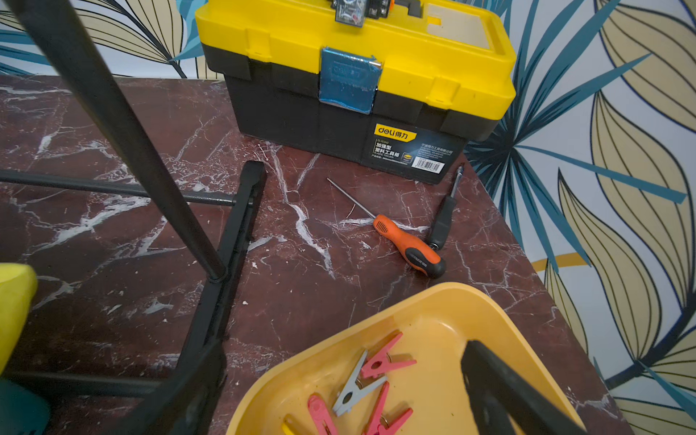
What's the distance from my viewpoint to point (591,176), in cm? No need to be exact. 30
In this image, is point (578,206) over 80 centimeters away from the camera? Nope
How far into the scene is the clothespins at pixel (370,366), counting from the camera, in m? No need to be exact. 0.23
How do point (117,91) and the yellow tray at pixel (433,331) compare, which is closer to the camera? point (117,91)
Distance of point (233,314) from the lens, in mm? 255
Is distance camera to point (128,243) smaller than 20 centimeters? Nope
